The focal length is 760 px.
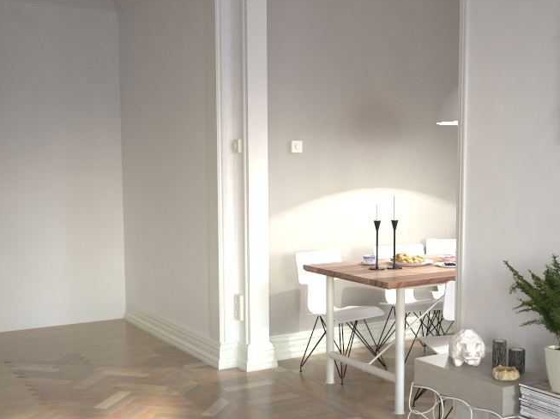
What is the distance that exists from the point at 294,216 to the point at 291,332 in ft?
2.72

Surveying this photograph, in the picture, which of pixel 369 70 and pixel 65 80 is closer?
pixel 369 70

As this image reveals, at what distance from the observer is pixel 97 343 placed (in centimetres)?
587

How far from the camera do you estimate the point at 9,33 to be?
20.5 feet

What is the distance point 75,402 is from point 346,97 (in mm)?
2767

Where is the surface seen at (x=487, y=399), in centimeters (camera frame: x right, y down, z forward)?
(76, 69, 271)

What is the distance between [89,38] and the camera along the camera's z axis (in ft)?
21.5

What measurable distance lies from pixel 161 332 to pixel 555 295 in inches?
158

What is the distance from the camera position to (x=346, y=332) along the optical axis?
5573mm

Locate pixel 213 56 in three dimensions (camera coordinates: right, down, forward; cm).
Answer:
(-43, -99, 503)

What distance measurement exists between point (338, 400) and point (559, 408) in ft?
6.60

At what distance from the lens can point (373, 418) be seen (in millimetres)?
4039

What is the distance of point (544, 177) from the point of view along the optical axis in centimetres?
285

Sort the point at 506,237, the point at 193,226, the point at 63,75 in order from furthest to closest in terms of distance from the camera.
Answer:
the point at 63,75
the point at 193,226
the point at 506,237

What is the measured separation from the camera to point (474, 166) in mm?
3170

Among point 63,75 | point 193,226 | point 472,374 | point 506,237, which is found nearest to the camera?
point 472,374

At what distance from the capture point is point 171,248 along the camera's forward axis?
5.83m

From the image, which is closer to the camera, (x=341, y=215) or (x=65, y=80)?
(x=341, y=215)

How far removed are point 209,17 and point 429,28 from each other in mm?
1801

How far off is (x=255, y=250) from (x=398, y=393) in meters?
1.43

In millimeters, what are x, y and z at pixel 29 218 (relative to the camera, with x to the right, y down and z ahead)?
(-2067, 74, 6384)

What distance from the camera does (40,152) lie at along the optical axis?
252 inches

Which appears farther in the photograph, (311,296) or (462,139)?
(311,296)
